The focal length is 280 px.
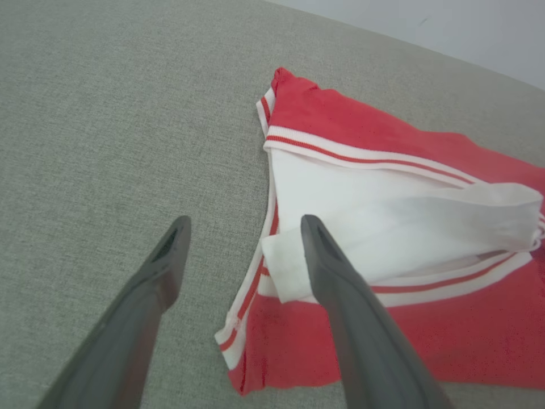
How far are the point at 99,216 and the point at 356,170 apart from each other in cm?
15.4

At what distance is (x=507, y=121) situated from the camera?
0.954ft

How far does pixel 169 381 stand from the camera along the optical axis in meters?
0.12

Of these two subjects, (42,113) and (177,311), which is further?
(42,113)

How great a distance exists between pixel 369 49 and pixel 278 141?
22.4 centimetres

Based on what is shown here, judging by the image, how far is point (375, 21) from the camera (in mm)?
539

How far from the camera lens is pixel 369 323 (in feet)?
0.22

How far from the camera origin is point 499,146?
0.26m

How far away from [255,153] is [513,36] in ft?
2.10

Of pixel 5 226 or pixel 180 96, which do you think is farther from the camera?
pixel 180 96

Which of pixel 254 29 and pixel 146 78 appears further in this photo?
pixel 254 29

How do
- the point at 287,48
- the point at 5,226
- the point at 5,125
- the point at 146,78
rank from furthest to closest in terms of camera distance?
the point at 287,48 → the point at 146,78 → the point at 5,125 → the point at 5,226

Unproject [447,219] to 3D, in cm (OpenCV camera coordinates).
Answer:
(8.9, 0.8, 14.7)

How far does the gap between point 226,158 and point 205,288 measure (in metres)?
0.08

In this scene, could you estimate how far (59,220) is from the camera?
132 mm

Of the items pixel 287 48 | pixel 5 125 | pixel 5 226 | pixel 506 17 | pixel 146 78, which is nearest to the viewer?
pixel 5 226

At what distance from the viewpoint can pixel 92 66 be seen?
0.635ft

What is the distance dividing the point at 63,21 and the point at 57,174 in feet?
0.59

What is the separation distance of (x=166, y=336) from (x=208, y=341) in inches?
0.78

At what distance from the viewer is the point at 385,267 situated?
0.471 ft

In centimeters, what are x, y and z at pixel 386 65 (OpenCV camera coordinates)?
(11.8, -14.5, 29.9)

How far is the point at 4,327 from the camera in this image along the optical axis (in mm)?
104

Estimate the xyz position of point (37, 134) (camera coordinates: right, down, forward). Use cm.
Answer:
(-14.5, -4.4, 15.3)
